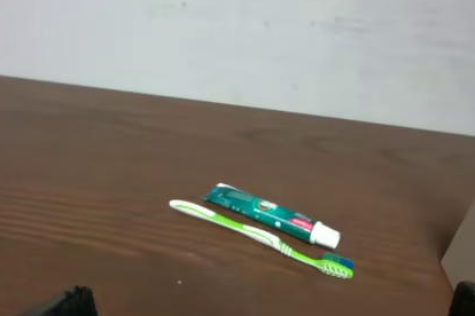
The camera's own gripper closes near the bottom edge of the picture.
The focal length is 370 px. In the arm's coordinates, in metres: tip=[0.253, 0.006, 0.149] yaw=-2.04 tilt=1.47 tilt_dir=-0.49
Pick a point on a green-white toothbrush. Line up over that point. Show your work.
Green-white toothbrush: pixel (334, 266)
Going straight down, the gripper lands: below the picture
Gap right in the picture ≈ 0.083 m
Gap up in the picture ≈ 0.168 m
Picture right, in the arm's axes = (cos(yaw), sin(yaw)) = (cos(-2.04), sin(-2.04)) = (-0.452, -0.892)
Picture up, in the arm's axes = (-sin(yaw), cos(yaw)) = (0.892, -0.452)
Move = gap right * picture right + gap up * picture up = 0.083 * (-0.452, -0.892) + 0.168 * (0.892, -0.452) = (0.112, -0.150) m
Target = tip + move = (0.253, 0.006) + (0.112, -0.150) = (0.365, -0.144) m
Distance to move = sqrt(0.112^2 + (-0.150)^2) = 0.187 m
Lined up before the move (within 0.02 m)? 0.187 >= 0.02, so no
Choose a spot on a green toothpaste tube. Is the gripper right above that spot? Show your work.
Green toothpaste tube: pixel (280, 218)
Going straight down, the gripper lands: below the picture
Gap right in the picture ≈ 0.036 m
Gap up in the picture ≈ 0.216 m
Picture right, in the arm's axes = (cos(yaw), sin(yaw)) = (cos(-2.04), sin(-2.04)) = (-0.452, -0.892)
Picture up, in the arm's axes = (-sin(yaw), cos(yaw)) = (0.892, -0.452)
Move = gap right * picture right + gap up * picture up = 0.036 * (-0.452, -0.892) + 0.216 * (0.892, -0.452) = (0.176, -0.130) m
Target = tip + move = (0.253, 0.006) + (0.176, -0.130) = (0.429, -0.124) m
Distance to move = sqrt(0.176^2 + (-0.130)^2) = 0.219 m
Lined up (within 0.02 m)? 0.219 >= 0.02, so no
